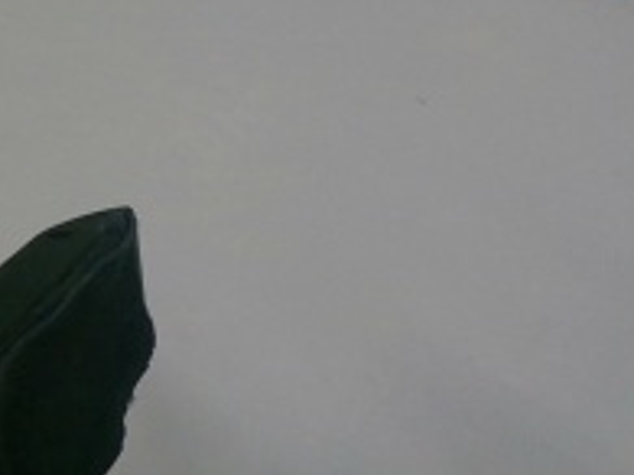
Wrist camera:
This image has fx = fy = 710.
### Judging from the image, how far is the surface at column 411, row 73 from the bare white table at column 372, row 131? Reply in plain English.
They're about 49 mm apart.

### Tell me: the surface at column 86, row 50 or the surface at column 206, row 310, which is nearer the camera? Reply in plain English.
The surface at column 206, row 310 is nearer the lens.

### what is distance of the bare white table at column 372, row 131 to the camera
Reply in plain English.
Its depth is about 250 mm.

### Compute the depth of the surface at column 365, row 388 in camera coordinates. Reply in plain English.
The depth is 172 mm.

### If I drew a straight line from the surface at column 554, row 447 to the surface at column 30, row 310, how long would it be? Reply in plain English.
roughly 138 mm

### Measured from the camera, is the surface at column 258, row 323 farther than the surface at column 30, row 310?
yes

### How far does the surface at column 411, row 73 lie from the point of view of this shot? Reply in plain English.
284 mm.

